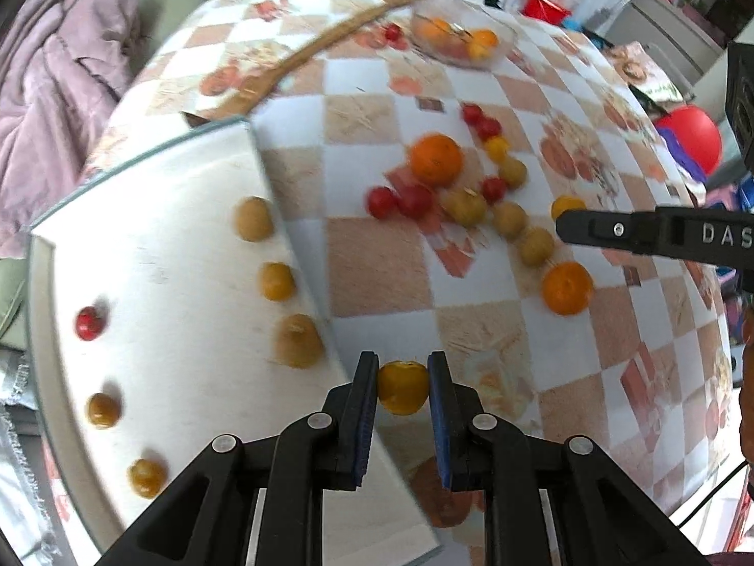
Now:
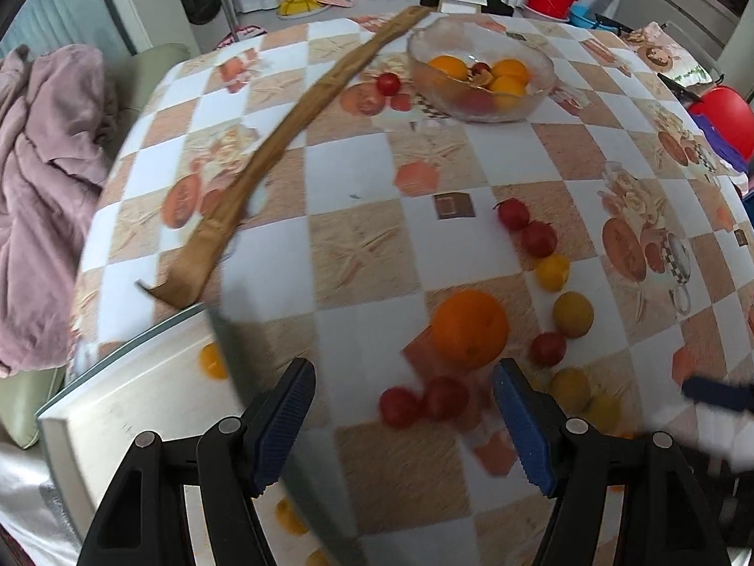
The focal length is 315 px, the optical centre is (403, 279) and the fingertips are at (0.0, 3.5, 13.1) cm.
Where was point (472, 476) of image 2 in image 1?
[435, 272]
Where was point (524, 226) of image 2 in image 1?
[479, 122]
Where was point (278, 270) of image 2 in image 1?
[298, 122]
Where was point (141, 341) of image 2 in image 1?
[184, 140]
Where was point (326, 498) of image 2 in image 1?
[308, 277]
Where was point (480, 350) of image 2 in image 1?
[442, 164]
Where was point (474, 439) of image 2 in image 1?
[436, 242]
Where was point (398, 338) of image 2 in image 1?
[382, 167]
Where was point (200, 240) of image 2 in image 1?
[239, 100]
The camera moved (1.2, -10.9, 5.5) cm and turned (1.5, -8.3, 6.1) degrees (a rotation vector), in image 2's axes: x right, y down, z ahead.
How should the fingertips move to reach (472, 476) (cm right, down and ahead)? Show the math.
Match in image 1: (435, 272)
Lens distortion: too large to triangulate
Estimated depth: about 14.3 cm
Right of the camera: about 3.7 cm
Down from the camera: about 10.6 cm
From the fingertips = (right, down, depth) - fingertips = (3.7, 10.6, 14.3) - (0.0, 3.5, 13.1) = (3.7, 7.1, 1.2) cm
Between the fingers? no
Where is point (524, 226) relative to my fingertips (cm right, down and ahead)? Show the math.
Match in image 1: (479, 122)
Lens distortion: too large to triangulate
Estimated depth: about 18.5 cm
Right of the camera: about 7.5 cm
Down from the camera: about -3.3 cm
From the fingertips = (right, down, depth) - fingertips = (7.5, -3.3, 18.5) - (0.0, 3.5, 13.1) = (7.5, -6.8, 5.4) cm
Between the fingers? no
